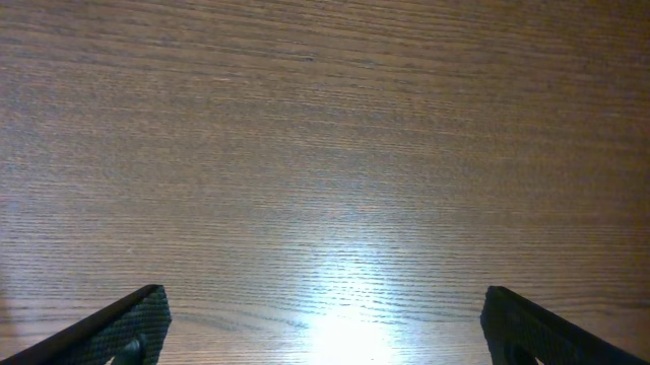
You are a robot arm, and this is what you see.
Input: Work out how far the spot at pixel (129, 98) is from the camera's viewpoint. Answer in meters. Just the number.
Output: 0.178
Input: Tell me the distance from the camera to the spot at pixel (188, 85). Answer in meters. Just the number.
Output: 0.180
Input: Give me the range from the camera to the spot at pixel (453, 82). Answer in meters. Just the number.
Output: 0.202
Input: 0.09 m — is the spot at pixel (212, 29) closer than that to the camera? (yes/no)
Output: No
